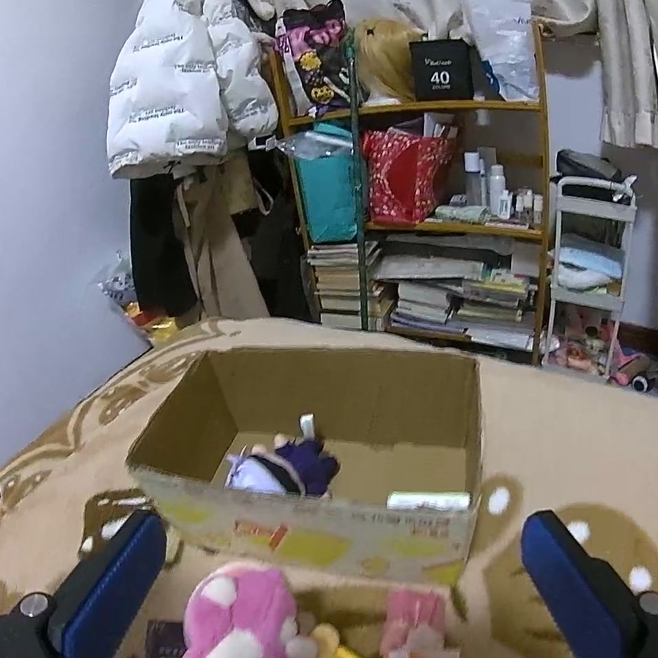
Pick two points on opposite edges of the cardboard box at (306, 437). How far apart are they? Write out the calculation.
Real size ~ 17.6 cm
Endpoints: (295, 565), (314, 349)
Apparent size = sqrt((314 - 295)**2 + (565 - 349)**2) = 217 px
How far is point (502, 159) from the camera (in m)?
1.008
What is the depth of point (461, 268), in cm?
109.8
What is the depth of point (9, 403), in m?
1.020
